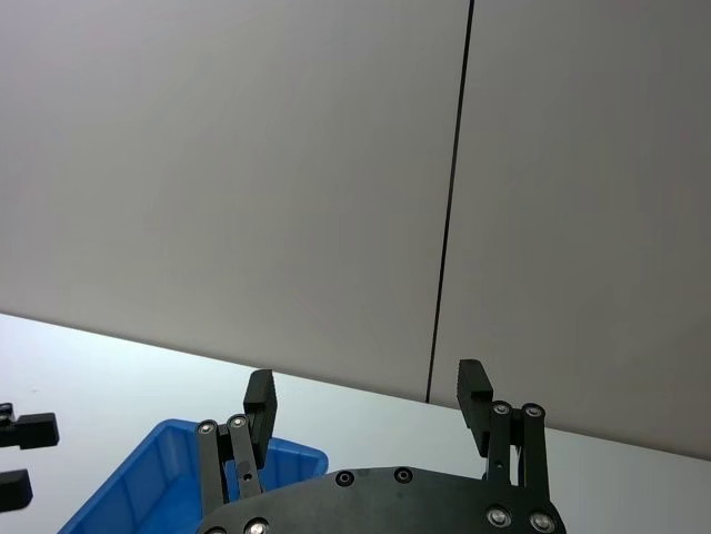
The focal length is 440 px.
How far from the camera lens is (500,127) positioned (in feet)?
1.415

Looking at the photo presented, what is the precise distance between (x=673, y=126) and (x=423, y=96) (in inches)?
8.90

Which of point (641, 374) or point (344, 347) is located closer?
point (641, 374)

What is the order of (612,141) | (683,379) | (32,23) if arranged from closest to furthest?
1. (612,141)
2. (683,379)
3. (32,23)

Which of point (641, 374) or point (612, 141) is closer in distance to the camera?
point (612, 141)

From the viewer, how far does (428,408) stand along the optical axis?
1.845ft

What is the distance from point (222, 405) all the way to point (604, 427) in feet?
1.540

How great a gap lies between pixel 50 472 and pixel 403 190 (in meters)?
0.489

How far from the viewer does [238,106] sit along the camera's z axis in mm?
508

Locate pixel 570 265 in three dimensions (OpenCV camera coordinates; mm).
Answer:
(227, -2, 457)

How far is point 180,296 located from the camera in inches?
25.33

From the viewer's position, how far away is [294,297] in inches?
22.92

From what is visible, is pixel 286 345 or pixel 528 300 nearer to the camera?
pixel 528 300

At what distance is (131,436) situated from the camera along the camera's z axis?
1.683 ft

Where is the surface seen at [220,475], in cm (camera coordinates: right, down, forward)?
(-4.2, 6.5, 13.5)

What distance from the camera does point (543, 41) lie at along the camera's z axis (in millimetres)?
394

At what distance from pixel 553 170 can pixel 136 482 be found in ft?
1.615

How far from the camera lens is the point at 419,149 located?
0.463 m

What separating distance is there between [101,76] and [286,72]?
254mm

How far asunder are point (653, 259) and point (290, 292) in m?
0.412

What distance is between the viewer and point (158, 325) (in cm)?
67.9

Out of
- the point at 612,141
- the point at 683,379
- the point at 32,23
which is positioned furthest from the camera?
the point at 32,23

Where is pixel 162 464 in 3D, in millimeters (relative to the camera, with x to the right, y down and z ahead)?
(-190, 196, 432)
